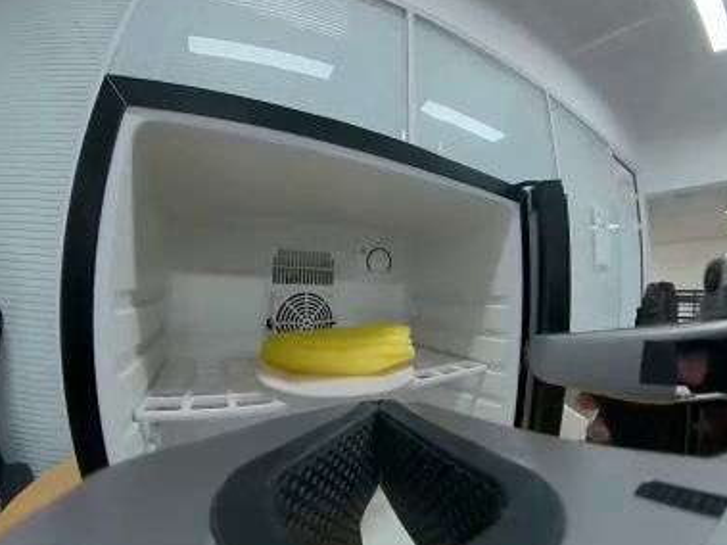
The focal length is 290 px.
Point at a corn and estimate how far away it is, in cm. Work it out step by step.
Pixel: (371, 350)
Edges: (263, 359), (411, 346)
Size in pixels = √((411 - 263)² + (359 - 346)²) = 149 px
Actual size ≈ 14.6 cm
Distance from the camera = focal length × actual size / size in pixels = 290 × 14.6 / 149 = 28.4 cm
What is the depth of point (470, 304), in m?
0.351
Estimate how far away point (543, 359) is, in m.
0.122
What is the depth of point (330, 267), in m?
0.405
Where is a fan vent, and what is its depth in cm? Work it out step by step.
Pixel: (304, 313)
Edges: (276, 313), (331, 309)
Size in pixels = √((331 - 276)² + (313 - 309)²) = 55 px
Actual size ≈ 7.4 cm
Distance from the camera = focal length × actual size / size in pixels = 290 × 7.4 / 55 = 39.0 cm
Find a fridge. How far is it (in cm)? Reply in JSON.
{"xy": [227, 221], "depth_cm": 33.0}
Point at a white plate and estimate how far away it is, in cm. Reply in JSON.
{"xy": [325, 388], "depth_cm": 24.2}
